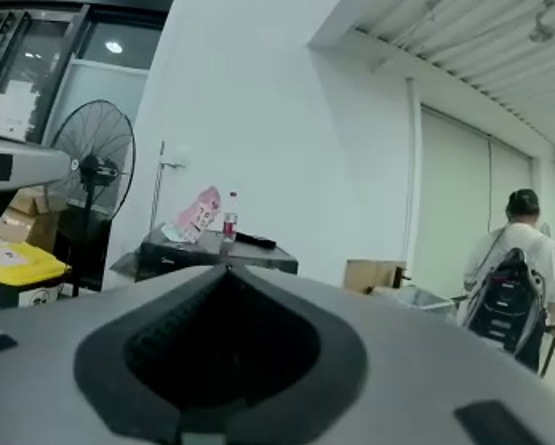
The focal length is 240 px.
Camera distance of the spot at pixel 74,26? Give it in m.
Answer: Roughly 1.174 m.
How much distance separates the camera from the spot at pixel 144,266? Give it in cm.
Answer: 78.4 cm, roughly.
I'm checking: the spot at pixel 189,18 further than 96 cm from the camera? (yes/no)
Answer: yes
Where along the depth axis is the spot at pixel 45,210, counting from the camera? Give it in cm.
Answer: I'd estimate 118.1 cm.
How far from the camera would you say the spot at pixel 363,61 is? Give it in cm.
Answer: The depth is 179.0 cm.
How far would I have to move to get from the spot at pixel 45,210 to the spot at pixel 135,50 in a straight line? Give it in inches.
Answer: 61.2 in or so.
